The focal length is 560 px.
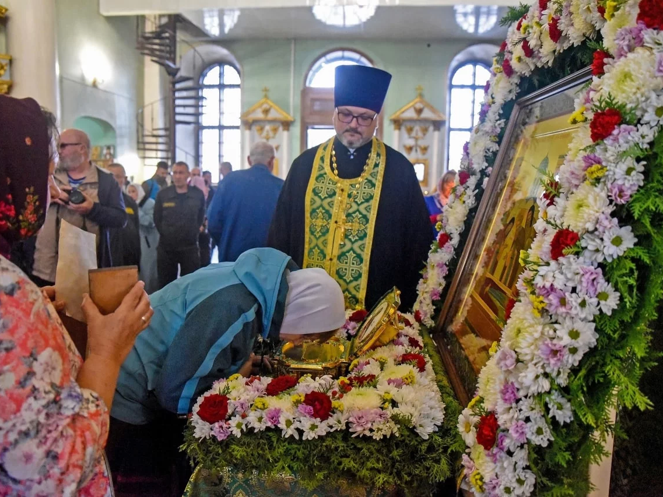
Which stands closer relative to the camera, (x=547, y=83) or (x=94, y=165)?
(x=547, y=83)

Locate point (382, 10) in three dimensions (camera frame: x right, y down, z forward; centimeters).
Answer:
(102, -475, 1118)

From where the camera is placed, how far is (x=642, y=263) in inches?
41.9

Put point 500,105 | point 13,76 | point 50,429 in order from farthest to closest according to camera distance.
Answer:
1. point 13,76
2. point 500,105
3. point 50,429

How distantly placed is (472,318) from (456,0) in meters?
8.73

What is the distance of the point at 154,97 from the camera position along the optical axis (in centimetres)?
1362

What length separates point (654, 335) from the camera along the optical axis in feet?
4.44

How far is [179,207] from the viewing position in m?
5.77

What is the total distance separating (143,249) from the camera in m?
6.36

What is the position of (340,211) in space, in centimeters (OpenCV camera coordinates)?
(5, -20, 306)

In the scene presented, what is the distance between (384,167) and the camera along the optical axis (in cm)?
311

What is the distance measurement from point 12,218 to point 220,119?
14541 millimetres

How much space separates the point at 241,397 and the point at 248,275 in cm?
42

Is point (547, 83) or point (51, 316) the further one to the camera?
point (547, 83)

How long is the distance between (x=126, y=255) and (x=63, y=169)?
55.1 inches

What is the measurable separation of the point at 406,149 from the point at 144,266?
8365 millimetres

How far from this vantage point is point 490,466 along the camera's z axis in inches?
47.3

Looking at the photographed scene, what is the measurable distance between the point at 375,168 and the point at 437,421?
6.04 ft

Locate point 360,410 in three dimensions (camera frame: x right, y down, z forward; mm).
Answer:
(76, 433, 1498)

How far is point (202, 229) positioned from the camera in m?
6.46

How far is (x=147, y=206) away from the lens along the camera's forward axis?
6659 millimetres

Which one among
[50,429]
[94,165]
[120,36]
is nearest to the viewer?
[50,429]

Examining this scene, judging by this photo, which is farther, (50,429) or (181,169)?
(181,169)
